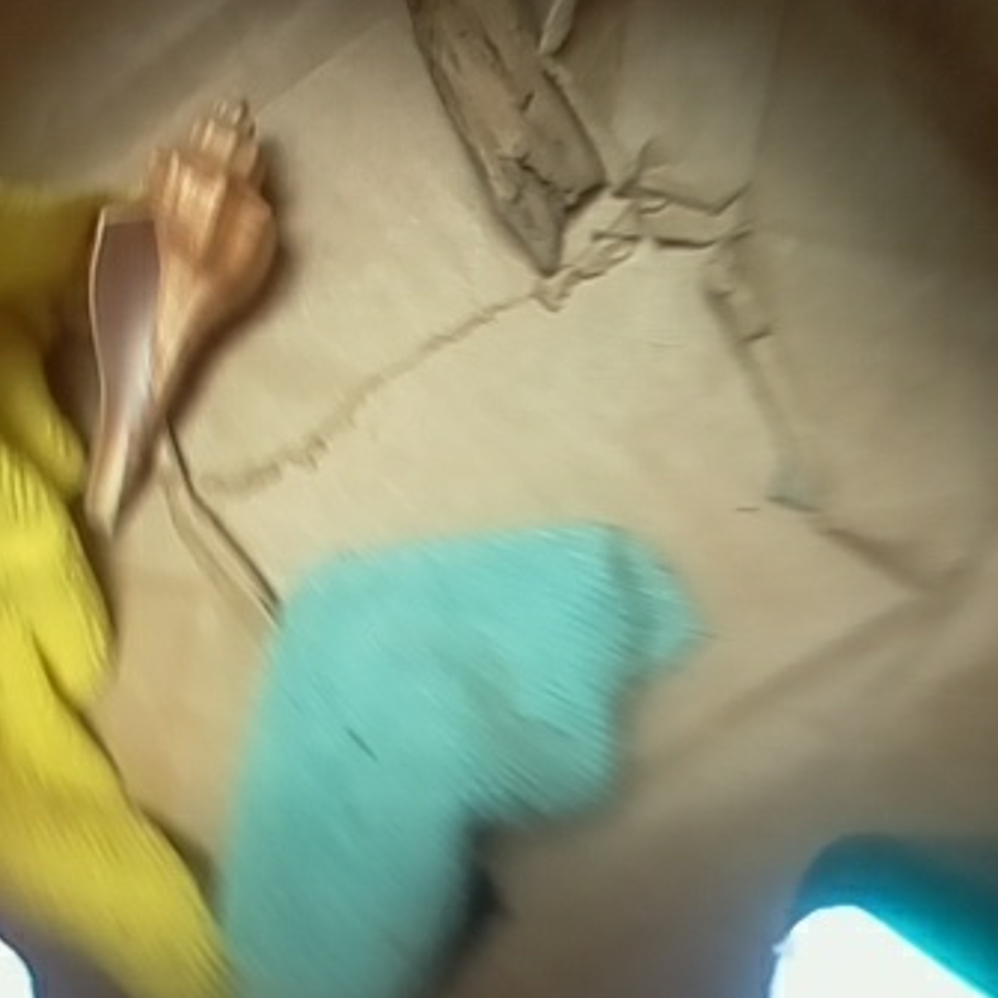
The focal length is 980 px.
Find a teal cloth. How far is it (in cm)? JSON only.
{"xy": [438, 738], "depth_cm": 17.8}
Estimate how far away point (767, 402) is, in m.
0.183
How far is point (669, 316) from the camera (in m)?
0.187
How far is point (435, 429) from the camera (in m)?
0.195
